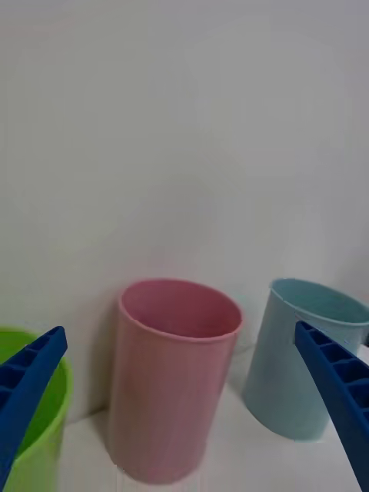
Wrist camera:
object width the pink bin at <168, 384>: 14.4 cm
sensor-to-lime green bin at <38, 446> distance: 18.3 cm
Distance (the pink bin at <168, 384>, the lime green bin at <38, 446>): 17.8 cm
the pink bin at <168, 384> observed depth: 34.2 cm
